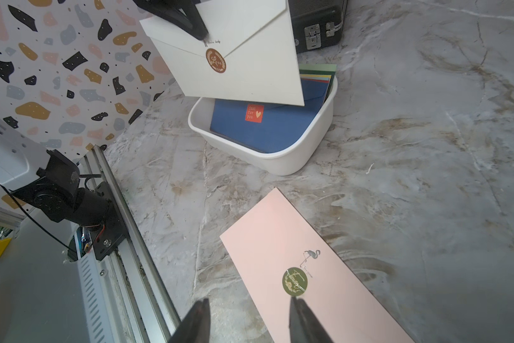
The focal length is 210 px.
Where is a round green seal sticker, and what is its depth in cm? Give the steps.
Position in the image: (295, 277)
Edges: (282, 281), (307, 281)
Size in pixels = 307 - 282 = 25 px
Real size ≈ 2.9 cm
Distance from the camera = focal length · real size / size in pixels = 210 · 2.9 / 25 = 24.4 cm
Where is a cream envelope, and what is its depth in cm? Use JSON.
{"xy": [248, 67], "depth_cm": 25.3}
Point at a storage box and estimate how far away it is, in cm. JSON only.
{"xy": [282, 162], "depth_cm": 28.3}
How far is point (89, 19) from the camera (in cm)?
53.9
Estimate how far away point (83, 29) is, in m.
0.542
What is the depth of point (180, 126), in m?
0.519
